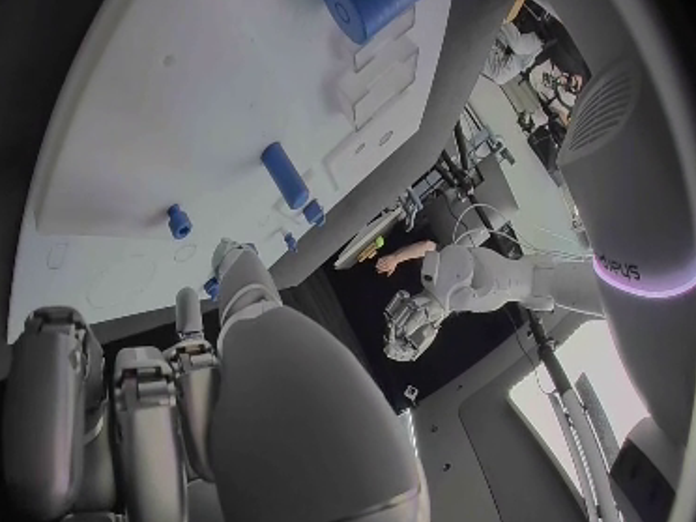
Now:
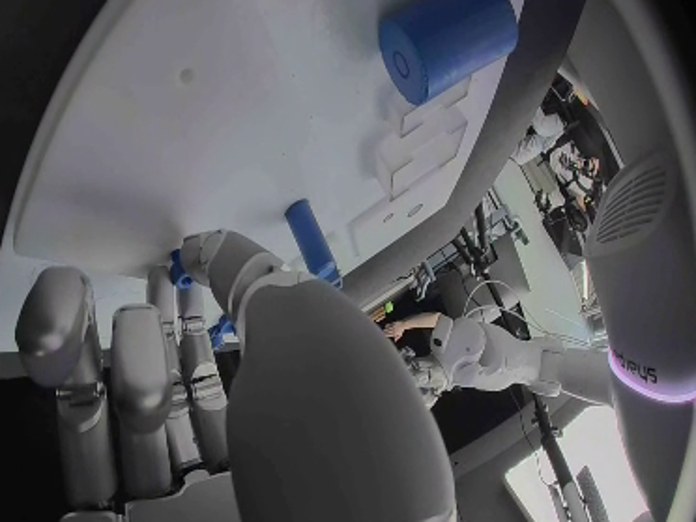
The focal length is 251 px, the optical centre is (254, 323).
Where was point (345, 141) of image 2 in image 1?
[306, 85]
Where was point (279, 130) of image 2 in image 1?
[246, 88]
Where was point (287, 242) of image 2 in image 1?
[266, 186]
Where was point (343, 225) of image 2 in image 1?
[318, 161]
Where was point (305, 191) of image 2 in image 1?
[277, 135]
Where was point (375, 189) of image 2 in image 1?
[342, 124]
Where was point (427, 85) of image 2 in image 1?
[364, 26]
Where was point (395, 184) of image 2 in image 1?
[358, 115]
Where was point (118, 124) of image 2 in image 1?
[118, 109]
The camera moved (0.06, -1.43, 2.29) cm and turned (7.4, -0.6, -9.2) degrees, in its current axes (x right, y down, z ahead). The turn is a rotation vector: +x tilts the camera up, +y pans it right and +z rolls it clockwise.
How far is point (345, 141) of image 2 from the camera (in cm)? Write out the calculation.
Match in image 1: (306, 85)
Lens distortion: too large to triangulate
Estimated depth ≈ 12.7 cm
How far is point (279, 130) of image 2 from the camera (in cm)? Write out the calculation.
Match in image 1: (246, 88)
Lens distortion: too large to triangulate
Estimated depth ≈ 9.8 cm
